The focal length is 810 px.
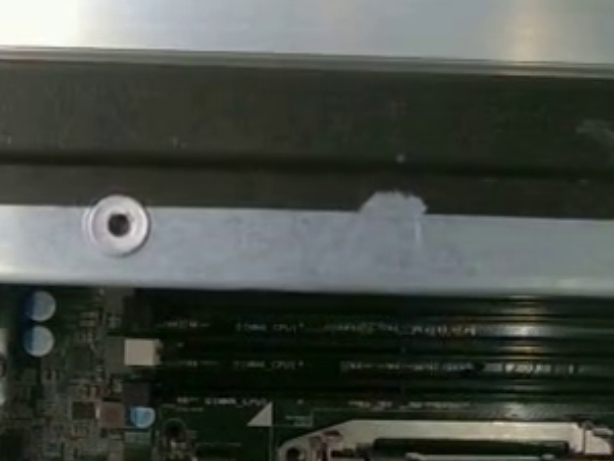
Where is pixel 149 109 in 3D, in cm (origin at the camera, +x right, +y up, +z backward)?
(-1.3, 1.0, -6.5)

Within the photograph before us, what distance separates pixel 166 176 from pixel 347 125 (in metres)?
0.016

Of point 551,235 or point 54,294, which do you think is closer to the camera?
point 551,235

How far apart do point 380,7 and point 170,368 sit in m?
0.123

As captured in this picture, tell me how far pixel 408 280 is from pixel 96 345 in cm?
15.7

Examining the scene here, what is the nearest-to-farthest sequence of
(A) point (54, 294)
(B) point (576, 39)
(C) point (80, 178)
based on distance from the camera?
(C) point (80, 178), (A) point (54, 294), (B) point (576, 39)

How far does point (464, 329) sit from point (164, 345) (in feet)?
0.261

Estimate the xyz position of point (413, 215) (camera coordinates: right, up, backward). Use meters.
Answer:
(0.009, 0.001, -0.069)

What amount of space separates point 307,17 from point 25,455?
147mm

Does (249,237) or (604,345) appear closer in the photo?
(249,237)

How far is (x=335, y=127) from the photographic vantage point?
0.219ft

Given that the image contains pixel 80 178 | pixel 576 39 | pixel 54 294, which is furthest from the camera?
pixel 576 39

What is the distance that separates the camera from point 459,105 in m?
0.068

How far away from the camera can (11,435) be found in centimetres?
20.8

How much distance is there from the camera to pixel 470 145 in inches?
2.70

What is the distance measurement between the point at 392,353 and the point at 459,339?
0.018m

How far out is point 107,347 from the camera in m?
0.211

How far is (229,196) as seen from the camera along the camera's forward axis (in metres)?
0.067

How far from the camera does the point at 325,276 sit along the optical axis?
0.225 feet

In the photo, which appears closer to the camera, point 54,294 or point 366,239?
point 366,239

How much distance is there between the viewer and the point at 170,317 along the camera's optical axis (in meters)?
0.209

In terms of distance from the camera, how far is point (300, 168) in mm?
68

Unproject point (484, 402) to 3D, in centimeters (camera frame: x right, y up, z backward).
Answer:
(4.7, -4.6, -22.4)
